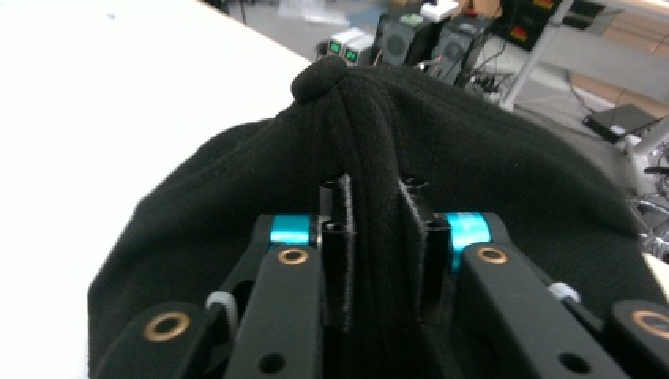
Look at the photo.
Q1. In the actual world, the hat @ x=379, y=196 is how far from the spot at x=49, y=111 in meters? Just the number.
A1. 0.268

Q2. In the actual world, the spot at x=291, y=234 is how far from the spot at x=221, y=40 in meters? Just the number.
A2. 0.339

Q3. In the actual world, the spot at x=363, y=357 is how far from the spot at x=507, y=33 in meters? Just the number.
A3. 2.797

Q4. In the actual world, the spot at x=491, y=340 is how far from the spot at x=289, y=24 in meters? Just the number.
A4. 2.285

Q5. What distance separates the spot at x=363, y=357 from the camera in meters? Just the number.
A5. 0.091

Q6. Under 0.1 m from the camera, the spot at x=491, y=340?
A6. Yes

